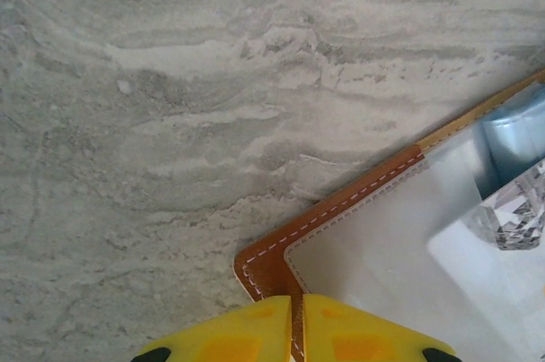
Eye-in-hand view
Operator: Vertically, in the gripper's view, how far is the card holder @ (269, 262) from the jaws' center line in centimeters?
Robot: 1.5 cm up.
